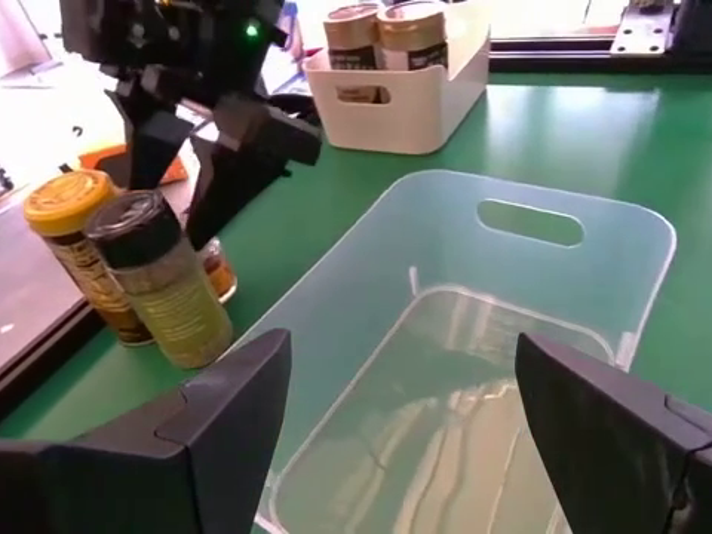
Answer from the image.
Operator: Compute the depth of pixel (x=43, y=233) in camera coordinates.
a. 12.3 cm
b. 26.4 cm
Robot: b
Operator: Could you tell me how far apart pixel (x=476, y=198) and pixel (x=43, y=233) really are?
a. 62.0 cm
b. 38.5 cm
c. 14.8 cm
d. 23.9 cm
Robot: d
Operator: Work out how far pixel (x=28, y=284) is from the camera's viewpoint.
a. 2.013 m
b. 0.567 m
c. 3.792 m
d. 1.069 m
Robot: a
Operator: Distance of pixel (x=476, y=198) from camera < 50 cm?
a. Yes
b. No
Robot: a
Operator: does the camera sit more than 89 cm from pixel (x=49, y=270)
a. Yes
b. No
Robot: a
